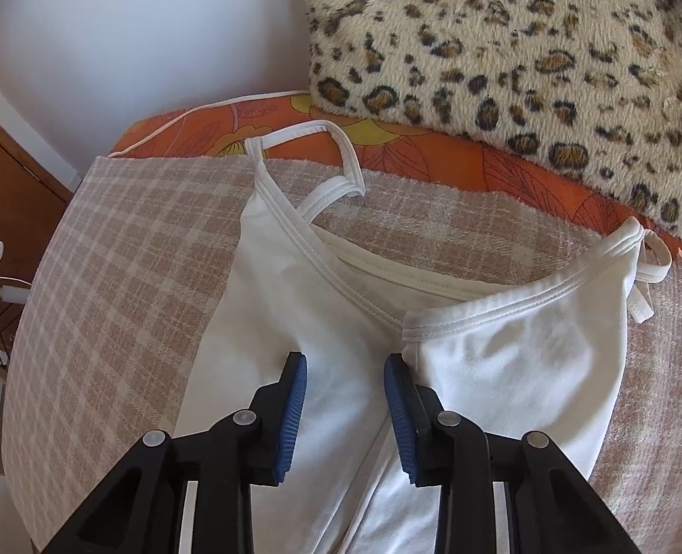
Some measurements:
Give the depth of point 317,193 relative to the camera.
A. 0.263 metres
B. 0.163 metres
C. 0.101 metres
=> B
Estimate depth: point 323,474.
A. 0.056 metres
B. 0.108 metres
=> B
From the camera's point of view, is point 574,392 or point 144,139 farther away?
A. point 144,139
B. point 574,392
=> A
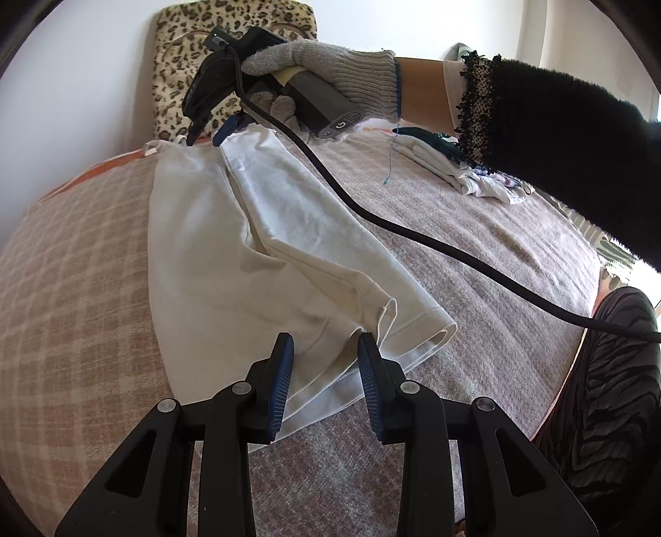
Give the depth of point 130,218 relative to the camera.
A. 0.419 metres
B. 0.203 metres
C. 0.098 metres
D. 0.048 metres
=> B
Estimate depth: point 253,299.
A. 0.068 metres
B. 0.141 metres
=> B
From the camera's point of view, is point 284,346 or point 510,232 farther away?
A. point 510,232
B. point 284,346
=> A
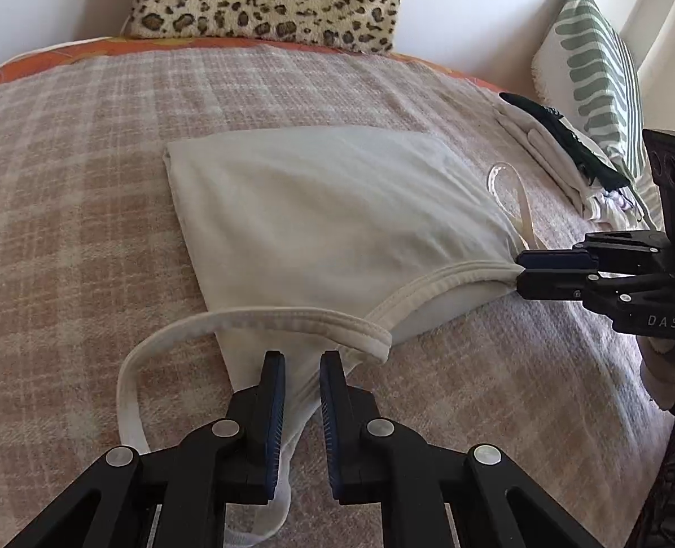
Give the depth of the checked blanket seen at 26,213 relative to the camera.
A. 0.123 metres
B. 0.205 metres
C. 0.074 metres
D. 0.044 metres
=> A
Estimate depth: point 365,450.
A. 0.159 metres
B. 0.073 metres
=> B
From the camera's point of view, is point 469,339 or point 218,70 farther away?
A. point 469,339
B. point 218,70
=> B
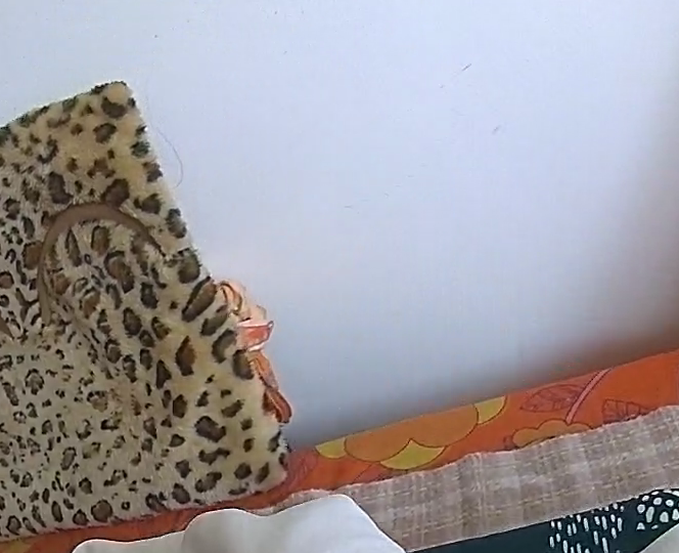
Give the depth of the leopard-print cushion seen at 71,312 relative to the camera.
A. 0.139 metres
B. 0.930 metres
C. 0.262 metres
D. 0.494 metres
=> D
Estimate depth: point 150,301.
A. 0.465 metres
B. 1.791 metres
C. 0.912 metres
D. 3.515 metres
=> A
